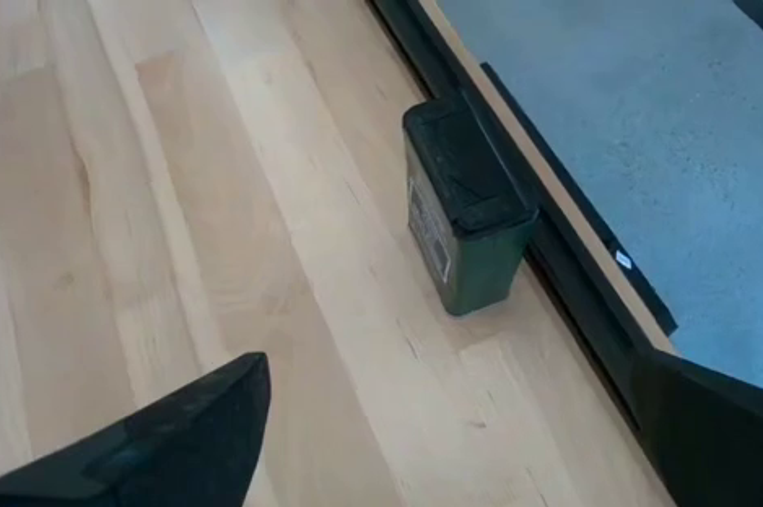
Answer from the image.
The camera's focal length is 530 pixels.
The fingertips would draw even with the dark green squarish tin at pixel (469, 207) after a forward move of 80 millimetres.
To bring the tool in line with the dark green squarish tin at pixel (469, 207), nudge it right.
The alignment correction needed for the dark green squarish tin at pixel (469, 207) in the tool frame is 14 millimetres to the right and 20 millimetres up.
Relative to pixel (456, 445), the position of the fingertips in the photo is higher.
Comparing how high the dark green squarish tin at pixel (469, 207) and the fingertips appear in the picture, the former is higher.
